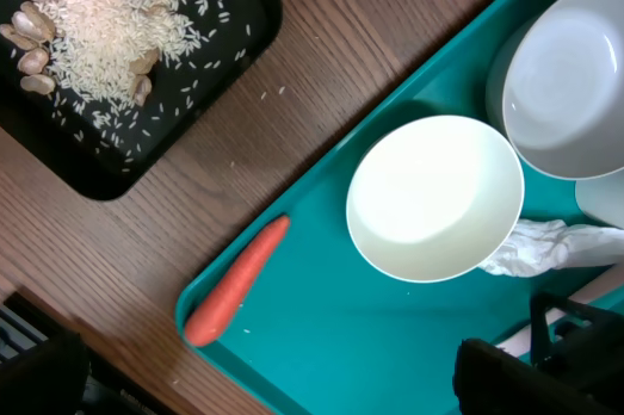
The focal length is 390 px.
- depth at the round white bowl @ (x=574, y=106): 280 mm
- axial distance tip to the orange carrot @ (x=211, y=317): 176 mm
- fingertips to the small white bowl @ (x=436, y=191) along approach axis: 207 mm
- Vertical end effector aim correction toward the round white bowl @ (x=574, y=106) (wrist cam): Up
- gripper lateral delta to the round white bowl @ (x=574, y=106): 221 mm right
